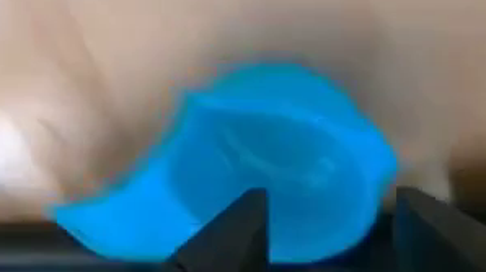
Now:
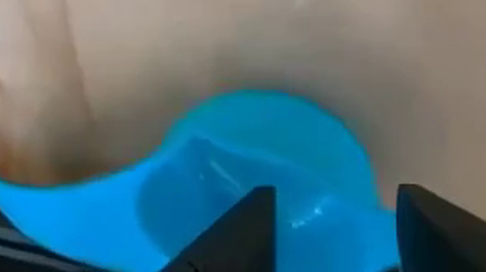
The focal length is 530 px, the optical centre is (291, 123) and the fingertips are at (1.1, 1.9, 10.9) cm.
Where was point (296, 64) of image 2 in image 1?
[271, 32]
